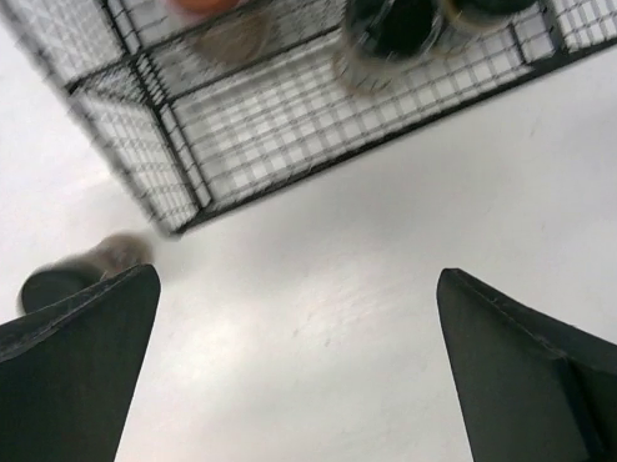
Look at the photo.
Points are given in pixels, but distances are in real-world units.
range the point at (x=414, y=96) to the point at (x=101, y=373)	29.3 cm
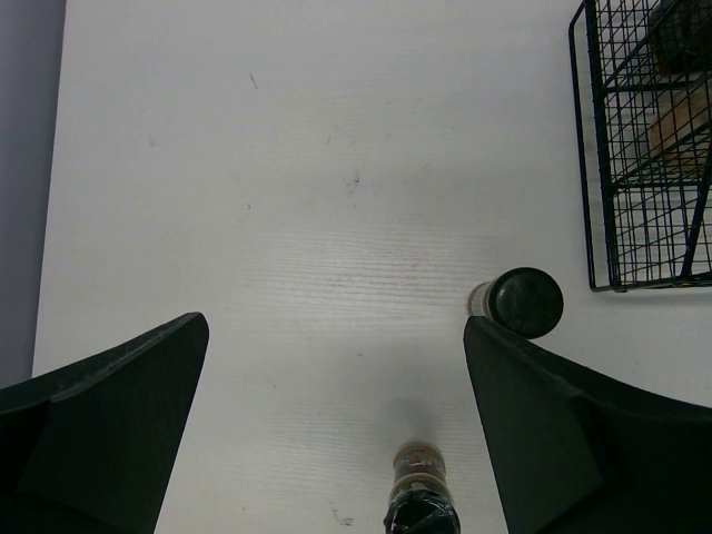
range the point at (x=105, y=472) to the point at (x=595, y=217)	36.1 cm
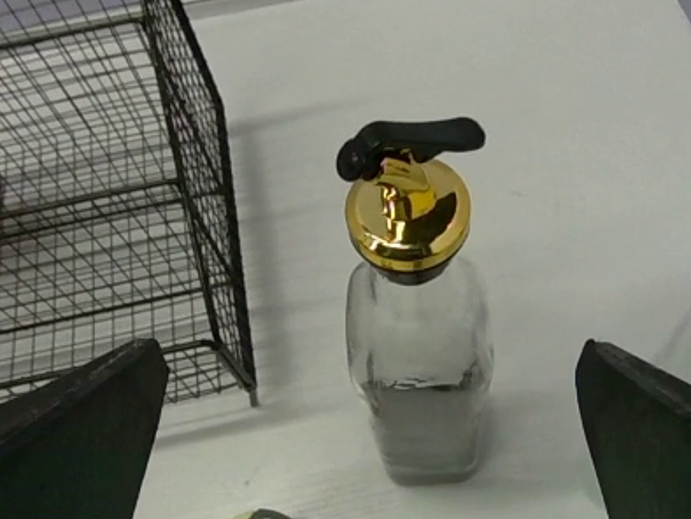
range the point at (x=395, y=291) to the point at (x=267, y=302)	27.0 cm
